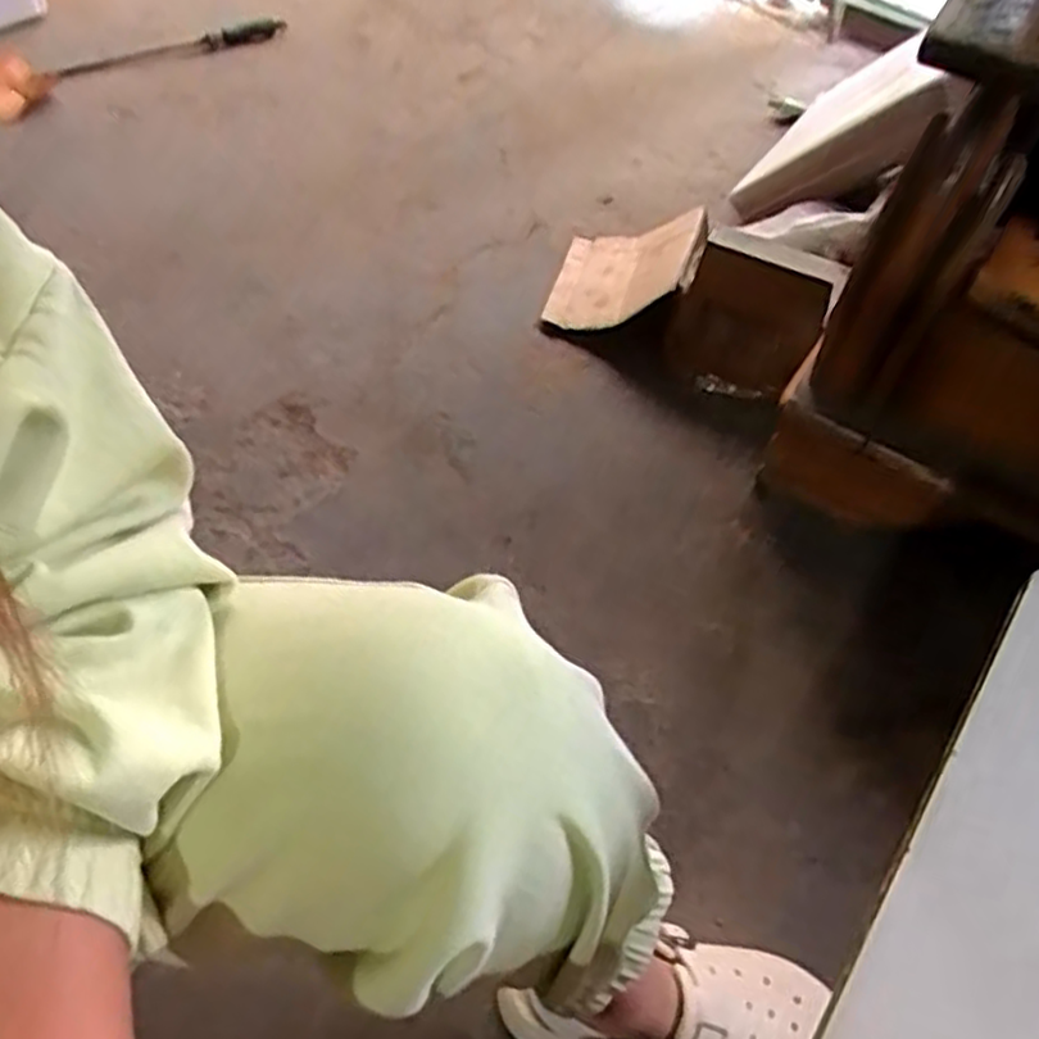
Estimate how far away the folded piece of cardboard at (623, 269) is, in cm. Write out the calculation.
Edge pixels: (540, 319), (704, 209)
Physical span ≈ 24.4 cm
Span in pixels = √((704 - 540)² + (319 - 209)²) = 197 px
Focal length ≈ 870 px
Depth = focal length · physical span / span in pixels = 870 · 24.4 / 197 = 107.8 cm
